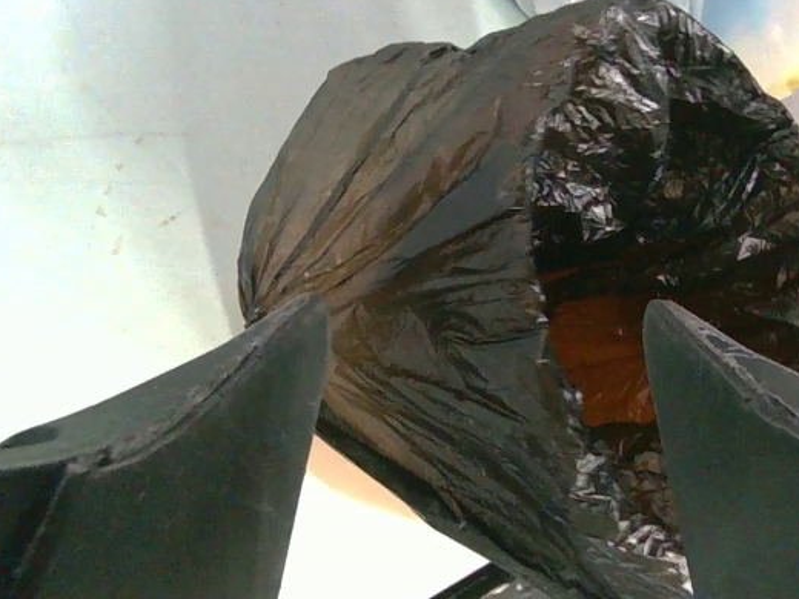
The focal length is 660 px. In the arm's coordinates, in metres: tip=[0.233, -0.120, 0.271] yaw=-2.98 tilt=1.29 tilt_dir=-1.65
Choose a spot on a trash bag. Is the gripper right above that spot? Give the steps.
Trash bag: at (553, 175)
Spot straight below the gripper: (156, 392)
Gap right in the image ~ 0.106 m
Gap up in the image ~ 0.089 m
Image right, in the arm's axes = (cos(yaw), sin(yaw)) = (cos(-2.98), sin(-2.98)) = (-0.987, -0.161)
Image up, in the arm's axes = (-sin(yaw), cos(yaw)) = (0.161, -0.987)
Move = gap right * image right + gap up * image up = 0.106 * (-0.987, -0.161) + 0.089 * (0.161, -0.987) = (-0.090, -0.105) m
New position = tip + move = (0.233, -0.120) + (-0.090, -0.105) = (0.143, -0.225) m
Distance to move = sqrt((-0.090)**2 + (-0.105)**2) = 0.138 m
Lined up (within 0.02 m)? 0.138 >= 0.02, so no
